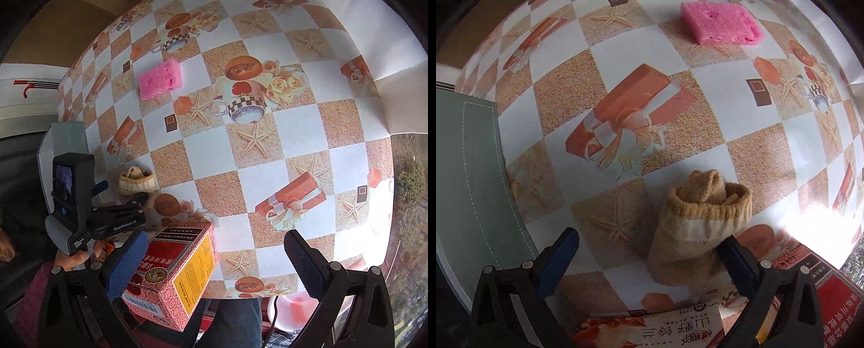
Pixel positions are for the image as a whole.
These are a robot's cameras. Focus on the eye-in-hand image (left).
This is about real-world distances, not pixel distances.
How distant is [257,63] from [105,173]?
0.352 m

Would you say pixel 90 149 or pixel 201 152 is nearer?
pixel 201 152

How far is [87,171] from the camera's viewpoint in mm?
143

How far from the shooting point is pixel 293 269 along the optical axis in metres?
0.228

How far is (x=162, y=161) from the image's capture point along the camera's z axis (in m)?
0.254

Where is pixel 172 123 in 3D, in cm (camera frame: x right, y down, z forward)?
(-6.6, -9.0, 23.5)

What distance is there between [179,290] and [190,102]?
0.242 meters

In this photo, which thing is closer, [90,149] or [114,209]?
[114,209]

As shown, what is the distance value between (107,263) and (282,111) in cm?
23.4

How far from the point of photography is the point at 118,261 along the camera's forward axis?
0.236 feet

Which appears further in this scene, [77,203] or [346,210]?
[346,210]

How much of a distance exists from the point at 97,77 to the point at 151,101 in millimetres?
218

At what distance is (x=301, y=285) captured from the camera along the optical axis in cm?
22.7

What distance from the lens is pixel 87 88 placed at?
10.86 inches

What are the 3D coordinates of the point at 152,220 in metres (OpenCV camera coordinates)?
(-0.119, 0.070, 0.289)

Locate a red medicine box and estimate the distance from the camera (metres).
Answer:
[174,275], 0.140 metres

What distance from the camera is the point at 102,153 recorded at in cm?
29.5

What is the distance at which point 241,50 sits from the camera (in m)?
0.181
